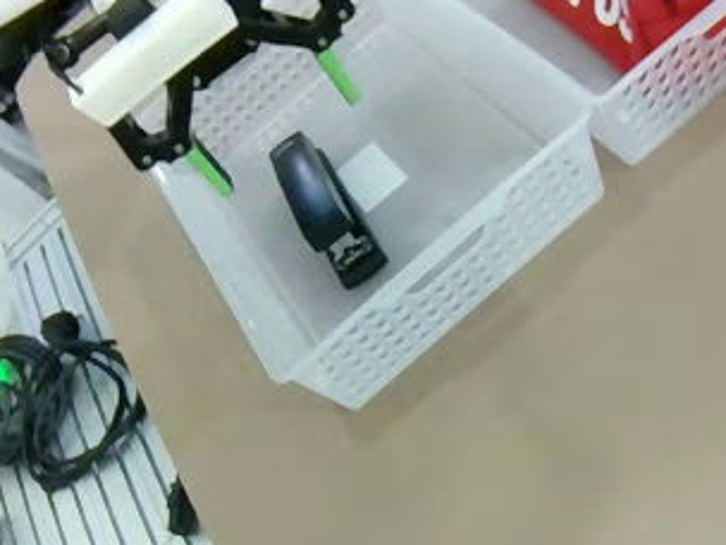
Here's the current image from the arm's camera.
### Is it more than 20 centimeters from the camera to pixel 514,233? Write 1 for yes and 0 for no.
1

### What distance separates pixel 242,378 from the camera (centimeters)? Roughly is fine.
Roughly 55 centimeters.

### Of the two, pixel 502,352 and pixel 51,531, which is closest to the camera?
Pixel 502,352 sits closer.

